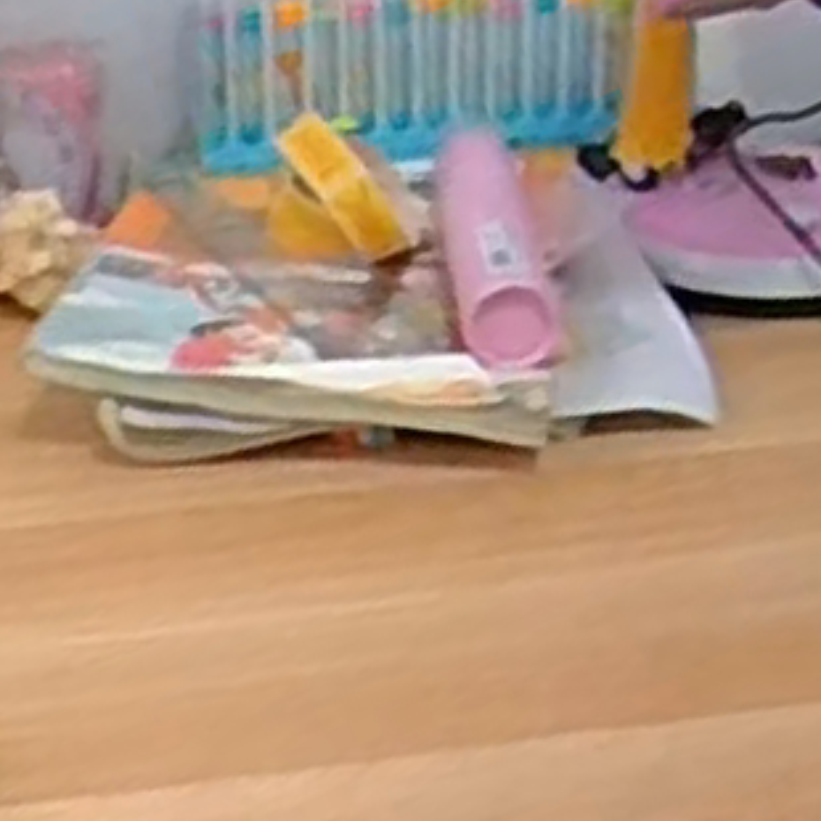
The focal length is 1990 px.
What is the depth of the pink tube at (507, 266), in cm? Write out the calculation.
Endpoints: (462, 131), (523, 373)
Actual size ≈ 9.6 cm
Size in pixels = sqrt((523 - 462)^2 + (373 - 131)^2) = 250 px
Depth = focal length * actual size / size in pixels = 1990 * 9.6 / 250 = 76.4 cm
